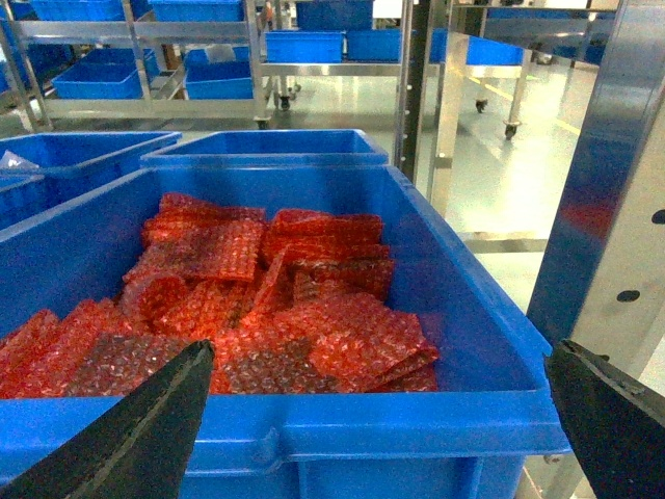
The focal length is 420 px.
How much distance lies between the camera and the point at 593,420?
85mm

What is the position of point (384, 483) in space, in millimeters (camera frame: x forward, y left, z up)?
(161, -17, -87)

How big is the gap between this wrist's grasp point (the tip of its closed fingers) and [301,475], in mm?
80

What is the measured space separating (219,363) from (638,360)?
0.906 feet

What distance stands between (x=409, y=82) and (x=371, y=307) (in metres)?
0.59

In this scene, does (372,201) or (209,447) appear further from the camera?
(372,201)

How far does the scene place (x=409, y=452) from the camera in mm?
142

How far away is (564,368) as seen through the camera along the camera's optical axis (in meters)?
0.10

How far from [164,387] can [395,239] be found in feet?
1.30

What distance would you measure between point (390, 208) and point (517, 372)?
0.35 metres

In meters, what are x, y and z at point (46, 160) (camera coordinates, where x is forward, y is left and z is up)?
(0.947, 0.668, 0.224)

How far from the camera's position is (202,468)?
13.6 cm

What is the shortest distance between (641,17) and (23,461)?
0.983ft

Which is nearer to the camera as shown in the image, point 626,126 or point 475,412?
point 475,412

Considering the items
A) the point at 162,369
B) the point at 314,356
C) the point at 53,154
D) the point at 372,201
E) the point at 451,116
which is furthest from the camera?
the point at 53,154

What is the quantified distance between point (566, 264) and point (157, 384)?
24.7cm

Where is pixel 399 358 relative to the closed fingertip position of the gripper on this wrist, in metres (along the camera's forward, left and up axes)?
(0.176, -0.030, -0.043)

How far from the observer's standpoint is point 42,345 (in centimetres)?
27.5

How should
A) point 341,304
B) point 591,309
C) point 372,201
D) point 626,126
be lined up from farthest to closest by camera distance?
point 372,201
point 341,304
point 591,309
point 626,126

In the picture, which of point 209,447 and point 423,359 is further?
point 423,359

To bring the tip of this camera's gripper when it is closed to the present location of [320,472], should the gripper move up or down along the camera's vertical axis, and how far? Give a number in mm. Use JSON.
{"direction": "down", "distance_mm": 56}

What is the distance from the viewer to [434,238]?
31.3 cm

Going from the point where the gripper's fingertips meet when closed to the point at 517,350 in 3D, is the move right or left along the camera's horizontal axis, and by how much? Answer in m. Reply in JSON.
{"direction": "right", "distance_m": 0.068}

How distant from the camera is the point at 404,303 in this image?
42.0 cm

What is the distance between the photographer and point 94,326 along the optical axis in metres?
0.30

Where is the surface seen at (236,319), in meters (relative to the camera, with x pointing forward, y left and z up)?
(0.374, 0.093, -0.054)

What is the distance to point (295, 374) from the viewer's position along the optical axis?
0.892ft
